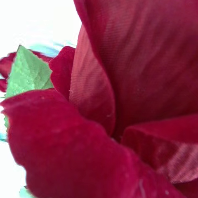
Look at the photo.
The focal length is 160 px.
Tell me how far into the scene the spot at pixel column 16, row 23 sits, measured from the camera.
Options: 0.367 m | 0.597 m | 0.138 m | 0.225 m
=> 0.225 m
From where the camera stands, is the spot at pixel column 44, row 0 or the spot at pixel column 14, row 176 closer?
Options: the spot at pixel column 14, row 176 | the spot at pixel column 44, row 0
=> the spot at pixel column 44, row 0
Estimate how far the spot at pixel column 9, row 38 lies from the spot at pixel column 44, row 0 in the physical scene.
Options: 0.074 m | 0.042 m
=> 0.074 m
If I drew a straight line from the spot at pixel column 16, row 23 to the spot at pixel column 14, row 176, how long would it be?
Options: 0.045 m | 0.080 m | 0.253 m | 0.142 m
=> 0.253 m
Please determine how far apart the spot at pixel column 22, row 40 and the spot at pixel column 11, row 46 are. In meters, please.
=> 0.019 m.
hey which is further back, the spot at pixel column 8, row 164 or the spot at pixel column 22, row 40
Options: the spot at pixel column 8, row 164 | the spot at pixel column 22, row 40
=> the spot at pixel column 8, row 164
Distance of the spot at pixel column 9, row 38 from the lens?
Options: 0.321 m | 0.227 m | 0.160 m
=> 0.227 m
